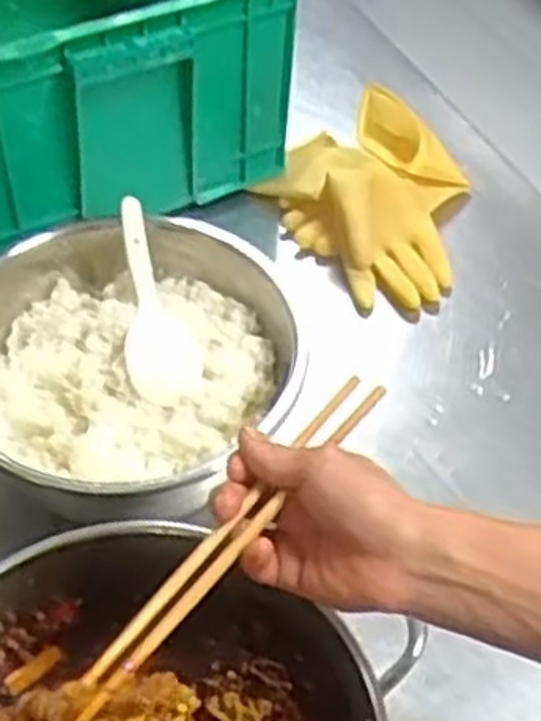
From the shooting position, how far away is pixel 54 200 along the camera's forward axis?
93.6 centimetres

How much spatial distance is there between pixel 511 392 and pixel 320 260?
0.23 meters

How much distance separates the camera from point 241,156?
3.383 feet

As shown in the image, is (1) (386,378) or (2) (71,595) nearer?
(2) (71,595)

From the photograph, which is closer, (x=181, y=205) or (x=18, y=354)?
(x=18, y=354)

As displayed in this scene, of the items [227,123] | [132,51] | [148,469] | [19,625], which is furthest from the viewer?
[227,123]

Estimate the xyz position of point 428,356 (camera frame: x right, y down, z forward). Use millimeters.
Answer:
(141, -4, 915)

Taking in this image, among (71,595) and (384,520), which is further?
(71,595)

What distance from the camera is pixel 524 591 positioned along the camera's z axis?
0.50 meters

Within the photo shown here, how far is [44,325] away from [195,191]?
256 millimetres

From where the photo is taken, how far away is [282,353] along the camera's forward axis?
0.82 meters

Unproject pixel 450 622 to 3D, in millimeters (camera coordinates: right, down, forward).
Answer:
(91, 132, 517)

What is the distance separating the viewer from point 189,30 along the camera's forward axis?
2.884 ft

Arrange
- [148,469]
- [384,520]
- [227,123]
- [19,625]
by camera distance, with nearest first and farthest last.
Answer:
1. [384,520]
2. [19,625]
3. [148,469]
4. [227,123]

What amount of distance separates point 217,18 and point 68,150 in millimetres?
174

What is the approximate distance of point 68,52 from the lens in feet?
2.75

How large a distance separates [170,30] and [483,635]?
0.58m

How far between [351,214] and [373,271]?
0.208 ft

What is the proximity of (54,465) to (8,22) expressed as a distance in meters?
0.75

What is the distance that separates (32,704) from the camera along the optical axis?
1.515ft

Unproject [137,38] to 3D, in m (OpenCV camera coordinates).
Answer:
(-0.111, -0.269, 0.859)

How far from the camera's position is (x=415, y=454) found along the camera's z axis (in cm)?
84.7

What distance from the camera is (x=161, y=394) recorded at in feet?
2.56
